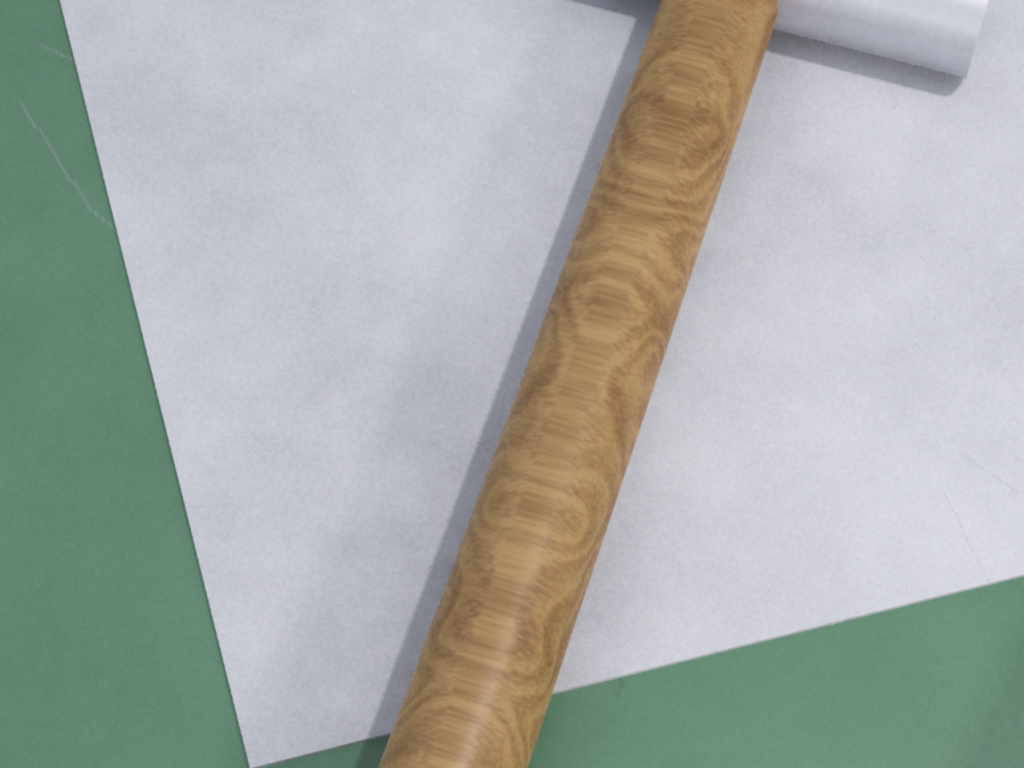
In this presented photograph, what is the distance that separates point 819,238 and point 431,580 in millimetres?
115

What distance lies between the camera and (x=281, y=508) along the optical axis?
46.9cm

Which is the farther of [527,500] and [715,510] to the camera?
[715,510]

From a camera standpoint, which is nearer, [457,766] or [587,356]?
[457,766]

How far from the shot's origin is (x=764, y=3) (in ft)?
1.690

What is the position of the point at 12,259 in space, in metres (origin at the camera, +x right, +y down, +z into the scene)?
(-0.103, -0.026, 0.500)

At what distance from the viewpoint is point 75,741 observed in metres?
0.443

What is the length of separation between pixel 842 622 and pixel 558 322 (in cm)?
7.9

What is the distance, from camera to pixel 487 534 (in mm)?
441

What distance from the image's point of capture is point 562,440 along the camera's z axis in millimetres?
450

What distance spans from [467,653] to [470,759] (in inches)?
0.78

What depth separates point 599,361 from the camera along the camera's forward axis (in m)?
0.459

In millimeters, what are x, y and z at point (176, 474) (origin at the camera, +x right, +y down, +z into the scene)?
(-66, 18, 474)

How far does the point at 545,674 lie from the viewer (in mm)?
431

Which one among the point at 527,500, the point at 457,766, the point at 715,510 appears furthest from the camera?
the point at 715,510

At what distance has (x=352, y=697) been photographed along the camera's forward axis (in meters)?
0.448

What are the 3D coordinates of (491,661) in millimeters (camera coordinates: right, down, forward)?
(-4, 49, 425)

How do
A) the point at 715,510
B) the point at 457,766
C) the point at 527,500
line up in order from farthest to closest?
1. the point at 715,510
2. the point at 527,500
3. the point at 457,766

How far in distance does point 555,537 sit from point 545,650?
0.021 meters

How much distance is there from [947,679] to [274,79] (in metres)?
0.194

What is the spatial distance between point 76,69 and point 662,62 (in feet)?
0.422

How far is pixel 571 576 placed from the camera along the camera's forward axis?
1.443ft

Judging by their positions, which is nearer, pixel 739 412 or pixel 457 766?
pixel 457 766
